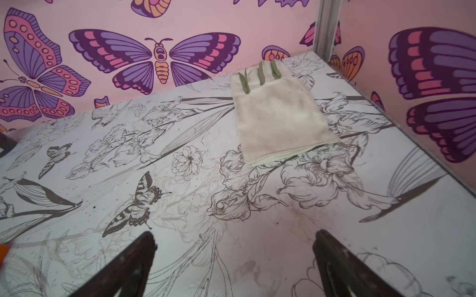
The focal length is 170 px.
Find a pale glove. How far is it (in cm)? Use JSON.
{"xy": [279, 118], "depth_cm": 27.0}
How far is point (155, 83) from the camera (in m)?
0.46
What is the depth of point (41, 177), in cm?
31.1
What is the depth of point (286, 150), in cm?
22.5
